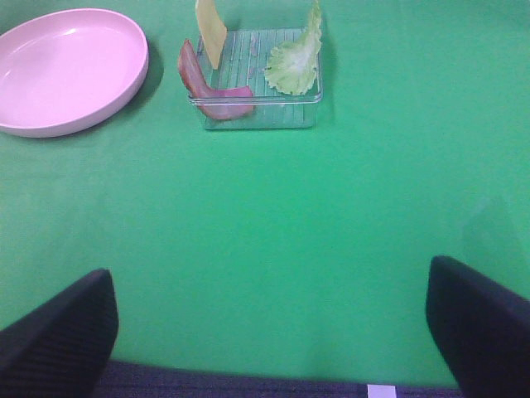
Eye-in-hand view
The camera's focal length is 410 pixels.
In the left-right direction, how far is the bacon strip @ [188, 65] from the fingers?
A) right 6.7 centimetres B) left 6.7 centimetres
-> B)
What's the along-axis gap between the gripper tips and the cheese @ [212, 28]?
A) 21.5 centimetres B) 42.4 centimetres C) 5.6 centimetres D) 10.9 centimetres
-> B)
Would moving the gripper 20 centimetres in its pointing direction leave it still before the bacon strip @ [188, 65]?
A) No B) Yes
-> B)
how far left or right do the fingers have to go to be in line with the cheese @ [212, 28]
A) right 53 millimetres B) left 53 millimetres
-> B)
